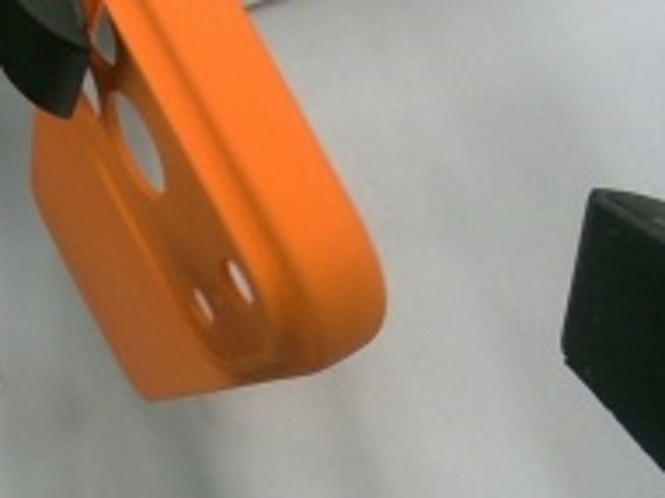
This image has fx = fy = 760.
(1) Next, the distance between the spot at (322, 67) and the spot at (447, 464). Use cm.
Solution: 16.9 centimetres
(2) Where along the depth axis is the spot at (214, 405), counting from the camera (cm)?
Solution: 24.2 centimetres
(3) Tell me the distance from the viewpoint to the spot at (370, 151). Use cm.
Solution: 29.0 centimetres
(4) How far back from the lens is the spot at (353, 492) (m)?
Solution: 0.224 metres
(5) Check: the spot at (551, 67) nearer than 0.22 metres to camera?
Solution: no
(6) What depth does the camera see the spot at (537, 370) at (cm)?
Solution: 23.9 centimetres
